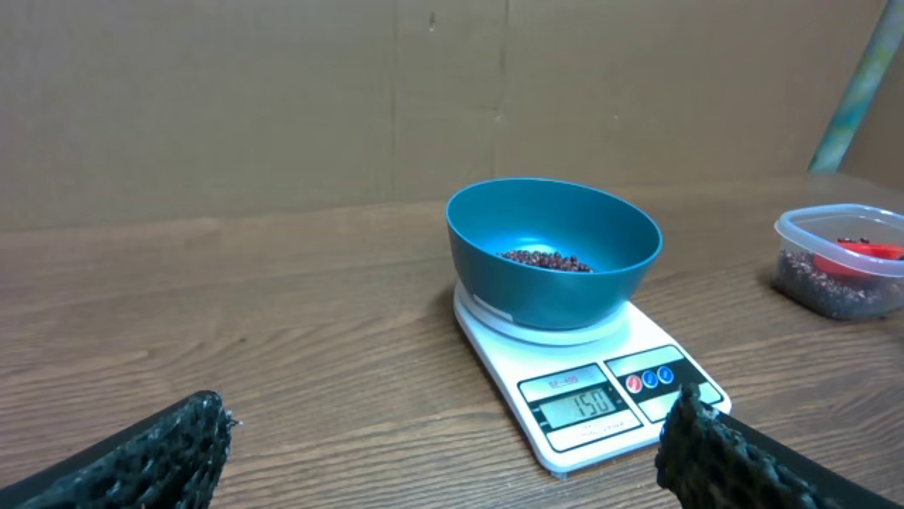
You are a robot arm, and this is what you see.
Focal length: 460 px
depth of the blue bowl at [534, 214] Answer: Approximately 44.0 centimetres
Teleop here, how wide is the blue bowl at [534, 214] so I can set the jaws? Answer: Approximately 15.4 centimetres
